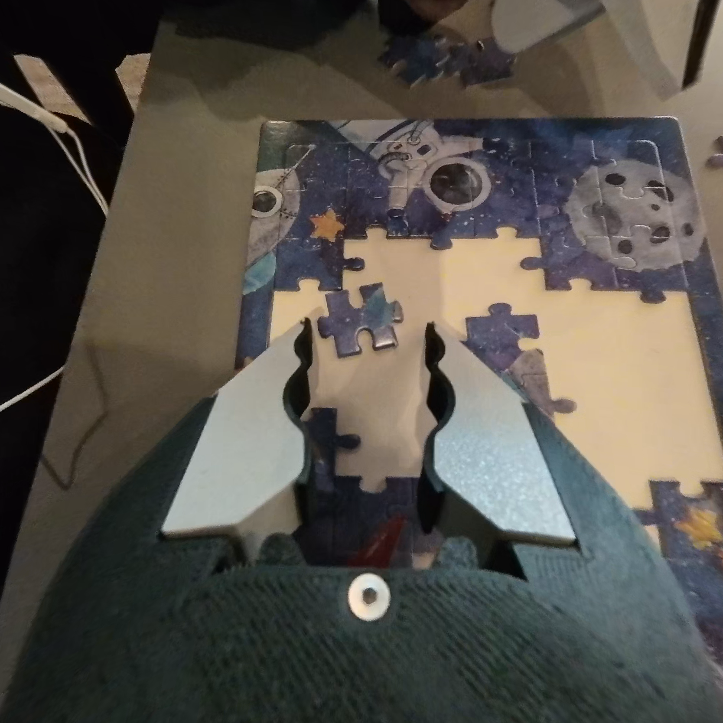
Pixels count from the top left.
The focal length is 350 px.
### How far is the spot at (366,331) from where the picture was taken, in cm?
15.7 centimetres

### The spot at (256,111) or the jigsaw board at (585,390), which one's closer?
The jigsaw board at (585,390)

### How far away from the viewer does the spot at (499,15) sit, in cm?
14.0 centimetres

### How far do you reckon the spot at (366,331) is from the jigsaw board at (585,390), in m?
0.097 metres

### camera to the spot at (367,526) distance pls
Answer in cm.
13.8 centimetres

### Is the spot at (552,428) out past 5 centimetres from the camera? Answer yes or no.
Yes

